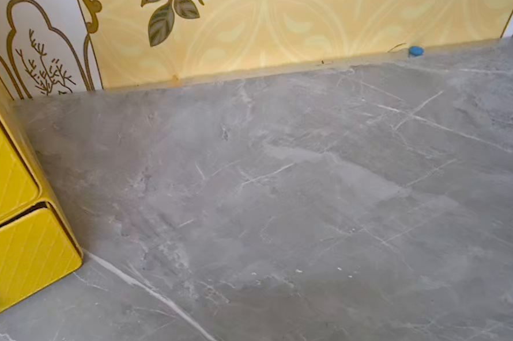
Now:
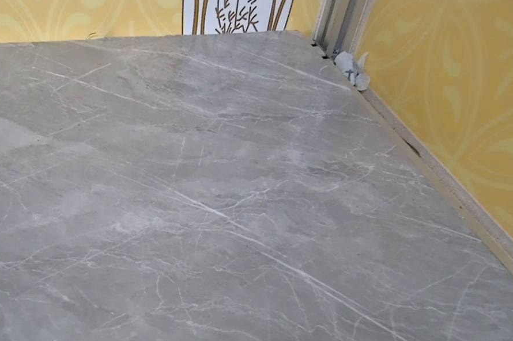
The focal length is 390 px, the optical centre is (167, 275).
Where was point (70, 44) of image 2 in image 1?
[391, 65]
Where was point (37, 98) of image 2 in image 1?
[381, 138]
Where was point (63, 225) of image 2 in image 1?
[454, 290]
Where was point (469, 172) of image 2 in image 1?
out of view
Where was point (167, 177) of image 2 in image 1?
out of view
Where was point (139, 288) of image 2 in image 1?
out of view
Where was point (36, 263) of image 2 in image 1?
[441, 328]
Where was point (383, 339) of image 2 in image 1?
out of view
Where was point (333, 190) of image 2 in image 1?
out of view
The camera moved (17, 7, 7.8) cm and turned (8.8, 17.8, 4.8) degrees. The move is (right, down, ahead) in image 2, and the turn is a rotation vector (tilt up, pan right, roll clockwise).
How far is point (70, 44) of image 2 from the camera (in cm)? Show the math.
In image 1: (391, 65)
Lens distortion: small, but non-square pixels can throw off triangulation
Depth by eye ≈ 38.1 cm
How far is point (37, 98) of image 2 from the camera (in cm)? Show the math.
In image 1: (381, 138)
Lens distortion: small, but non-square pixels can throw off triangulation
Depth by eye ≈ 31.7 cm
